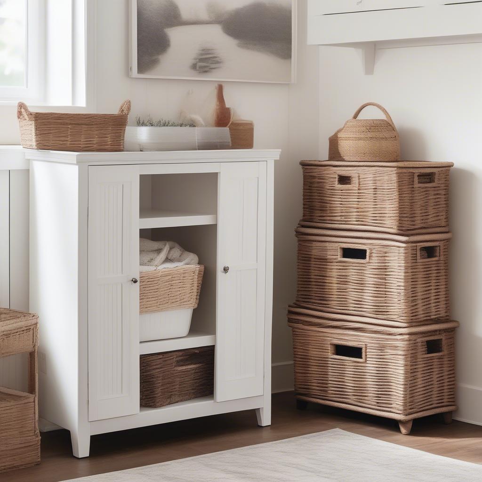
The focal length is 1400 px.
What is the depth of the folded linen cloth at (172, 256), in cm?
492.4
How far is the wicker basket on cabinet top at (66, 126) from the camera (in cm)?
452.7
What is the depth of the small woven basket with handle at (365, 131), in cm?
533.6
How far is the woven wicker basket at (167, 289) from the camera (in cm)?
485.4
